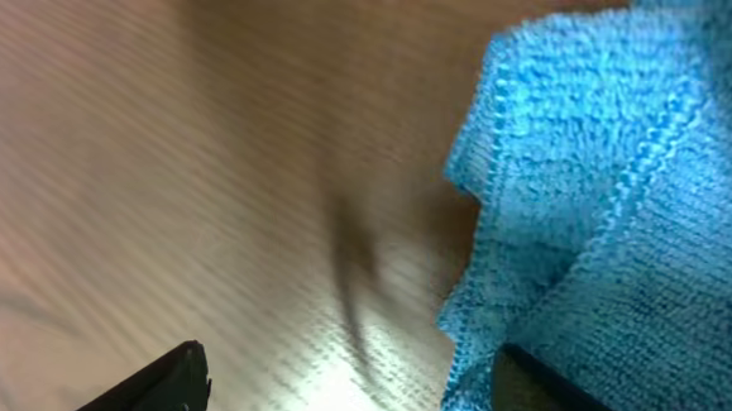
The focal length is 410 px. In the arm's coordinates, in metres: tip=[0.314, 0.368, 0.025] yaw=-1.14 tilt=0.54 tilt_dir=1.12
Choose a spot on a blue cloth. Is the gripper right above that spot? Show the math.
Blue cloth: at (599, 158)
Going straight down, the gripper lands at: (384, 337)
Offset right in the picture ≈ 0.055 m
Offset up in the picture ≈ 0.050 m
Picture right, in the arm's axes = (cos(yaw), sin(yaw)) = (cos(-1.14), sin(-1.14)) = (0.418, -0.909)
Picture up, in the arm's axes = (-sin(yaw), cos(yaw)) = (0.909, 0.418)
Move = offset right · picture right + offset up · picture up = 0.055 · (0.418, -0.909) + 0.050 · (0.909, 0.418) = (0.068, -0.029) m
Target = tip + move = (0.314, 0.368) + (0.068, -0.029) = (0.382, 0.339) m
Length of the move = √(0.068² + (-0.029)²) = 0.074 m
Lined up (within 0.02 m)? 0.074 ≥ 0.02, so no
